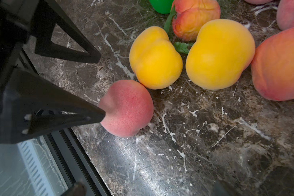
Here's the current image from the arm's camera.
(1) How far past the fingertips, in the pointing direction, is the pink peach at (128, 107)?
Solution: roughly 9.5 cm
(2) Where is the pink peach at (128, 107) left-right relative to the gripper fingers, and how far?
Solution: left: 3.0 cm
